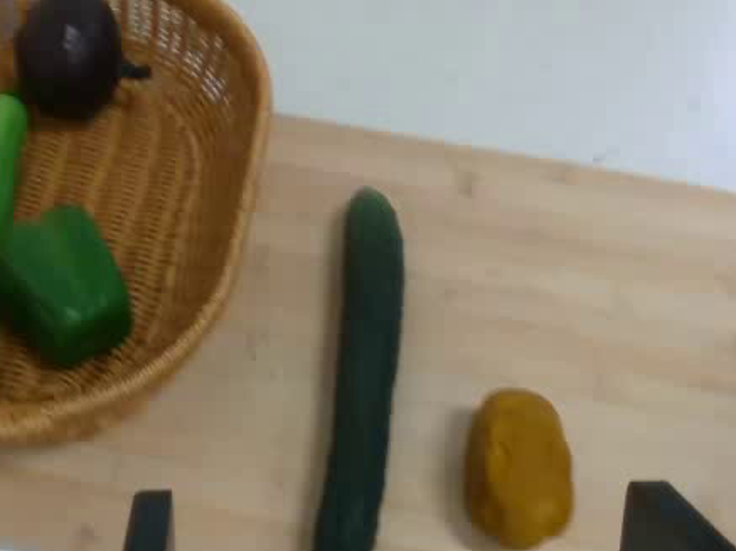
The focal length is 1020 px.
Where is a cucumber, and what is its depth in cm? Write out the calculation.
Pixel: (373, 282)
Edge pixels: (334, 432), (388, 438)
Apparent size = √((388 − 334)² + (438 − 432)²) = 54 px
True size ≈ 3.1 cm
Depth = focal length × true size ÷ apparent size = 1020 × 3.1 ÷ 54 = 58.6 cm
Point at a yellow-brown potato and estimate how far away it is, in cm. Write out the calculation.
Pixel: (519, 464)
Edge pixels: (519, 390), (519, 548)
Apparent size = 548 − 390 = 158 px
True size ≈ 9.0 cm
Depth = focal length × true size ÷ apparent size = 1020 × 9.0 ÷ 158 = 58.1 cm
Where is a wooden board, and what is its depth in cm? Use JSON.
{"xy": [586, 287], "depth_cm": 66.6}
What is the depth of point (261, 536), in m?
0.576
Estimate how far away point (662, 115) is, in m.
0.748
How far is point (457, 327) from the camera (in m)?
0.648
